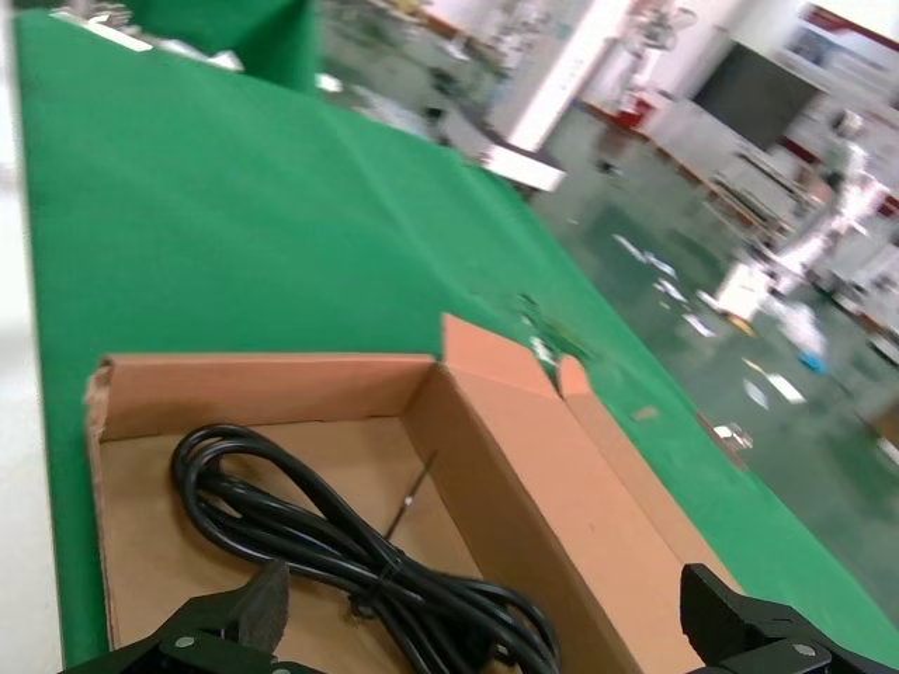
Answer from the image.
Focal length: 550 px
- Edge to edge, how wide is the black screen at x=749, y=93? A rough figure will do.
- 0.86 m
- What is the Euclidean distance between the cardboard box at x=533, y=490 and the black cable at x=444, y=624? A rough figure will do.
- 0.09 m
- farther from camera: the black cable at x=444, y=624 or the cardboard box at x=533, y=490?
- the cardboard box
